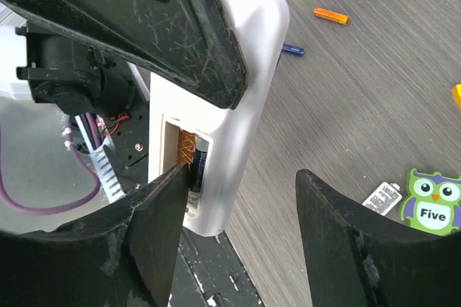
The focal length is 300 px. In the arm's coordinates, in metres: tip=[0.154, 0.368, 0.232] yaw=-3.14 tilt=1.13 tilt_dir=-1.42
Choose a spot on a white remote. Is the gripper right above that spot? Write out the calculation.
White remote: pixel (257, 75)
Going straight down, the gripper lands at: (240, 173)
Error right in the picture: about 0.022 m
Error up in the picture: about 0.028 m
Picture right, in the arm's axes = (cos(yaw), sin(yaw)) = (cos(-3.14), sin(-3.14)) = (-1.000, -0.002)
Picture up, in the arm's axes = (-sin(yaw), cos(yaw)) = (0.002, -1.000)
Move = error right * picture right + error up * picture up = 0.022 * (-1.000, -0.002) + 0.028 * (0.002, -1.000) = (-0.022, -0.028) m
Goal = tip + move = (0.154, 0.368) + (-0.022, -0.028) = (0.132, 0.340) m
Length of the move = sqrt((-0.022)^2 + (-0.028)^2) = 0.036 m
Lined up (within 0.02 m)? 0.036 >= 0.02, so no
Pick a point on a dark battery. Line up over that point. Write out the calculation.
Dark battery: pixel (199, 161)
Going straight down, the gripper lands at: (240, 173)
Error right in the picture: about -0.013 m
Error up in the picture: about 0.003 m
Picture right, in the arm's axes = (cos(yaw), sin(yaw)) = (cos(-3.14), sin(-3.14)) = (-1.000, -0.002)
Picture up, in the arm's axes = (-sin(yaw), cos(yaw)) = (0.002, -1.000)
Move = error right * picture right + error up * picture up = -0.013 * (-1.000, -0.002) + 0.003 * (0.002, -1.000) = (0.013, -0.003) m
Goal = tip + move = (0.154, 0.368) + (0.013, -0.003) = (0.167, 0.365) m
Length of the move = sqrt(0.013^2 + (-0.003)^2) = 0.013 m
Already lined up (within 0.02 m)? 0.013 < 0.02, so yes
